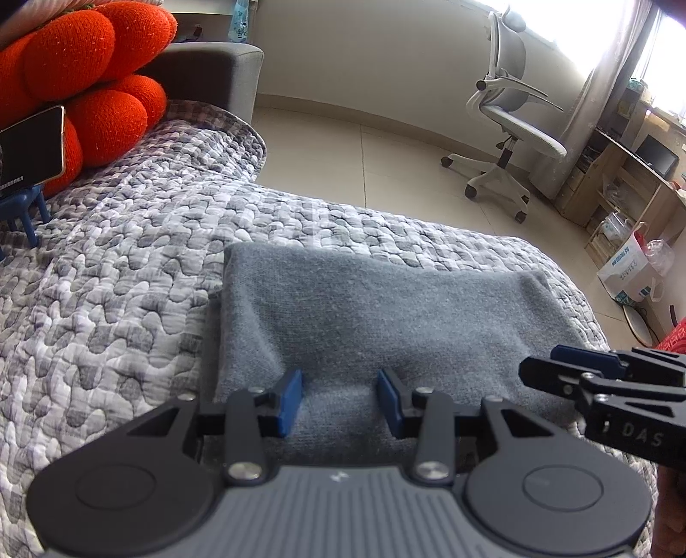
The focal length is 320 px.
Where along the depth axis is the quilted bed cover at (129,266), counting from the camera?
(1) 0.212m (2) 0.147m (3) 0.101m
1

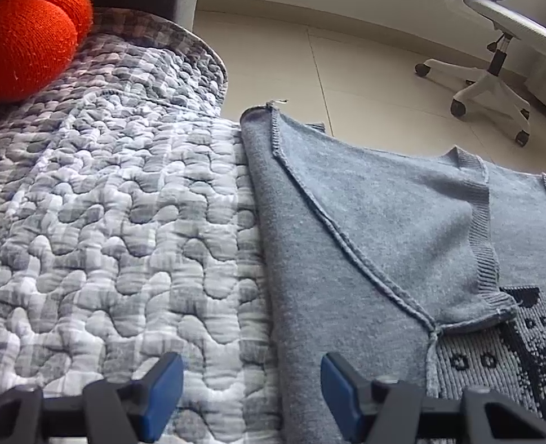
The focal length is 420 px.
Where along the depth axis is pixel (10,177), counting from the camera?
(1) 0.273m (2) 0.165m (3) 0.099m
1

